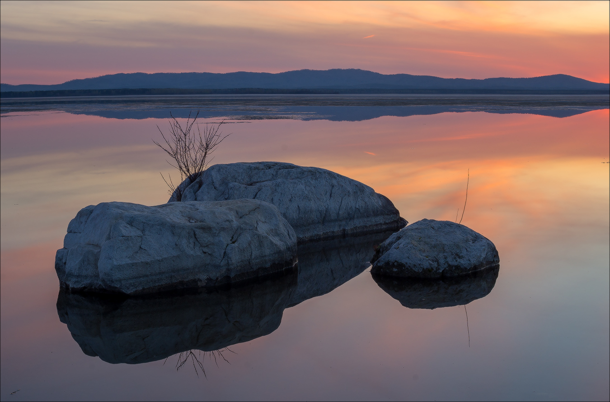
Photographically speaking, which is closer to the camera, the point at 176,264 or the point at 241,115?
the point at 176,264

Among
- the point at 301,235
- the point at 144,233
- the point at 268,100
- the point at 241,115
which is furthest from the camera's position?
the point at 268,100

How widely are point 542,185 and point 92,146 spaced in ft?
56.2

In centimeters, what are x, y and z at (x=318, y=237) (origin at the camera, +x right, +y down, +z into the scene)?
(25, 70, 1075)

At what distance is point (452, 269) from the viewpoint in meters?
8.70

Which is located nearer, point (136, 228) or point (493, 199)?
point (136, 228)

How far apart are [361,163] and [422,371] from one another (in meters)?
13.3

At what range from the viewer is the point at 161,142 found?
2472 cm

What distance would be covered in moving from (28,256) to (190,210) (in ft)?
10.1

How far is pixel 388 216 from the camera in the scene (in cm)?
1166

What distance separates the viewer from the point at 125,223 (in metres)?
7.81

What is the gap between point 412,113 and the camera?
1766 inches

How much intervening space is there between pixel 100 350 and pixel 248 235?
2825 mm

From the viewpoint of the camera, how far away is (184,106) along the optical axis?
55938 millimetres

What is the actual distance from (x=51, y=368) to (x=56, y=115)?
4092 cm

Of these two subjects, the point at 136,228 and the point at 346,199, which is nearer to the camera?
the point at 136,228

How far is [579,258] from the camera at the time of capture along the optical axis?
367 inches

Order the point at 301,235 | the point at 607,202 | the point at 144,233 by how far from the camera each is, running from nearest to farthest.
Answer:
the point at 144,233, the point at 301,235, the point at 607,202

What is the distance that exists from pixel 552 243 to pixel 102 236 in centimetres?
761

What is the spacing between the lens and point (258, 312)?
24.7 feet

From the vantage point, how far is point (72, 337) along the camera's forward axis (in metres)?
6.74

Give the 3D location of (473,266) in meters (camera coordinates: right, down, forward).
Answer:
(2.62, 1.02, 8.80)

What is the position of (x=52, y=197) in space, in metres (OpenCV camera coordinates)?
(-6.08, -0.09, 13.64)
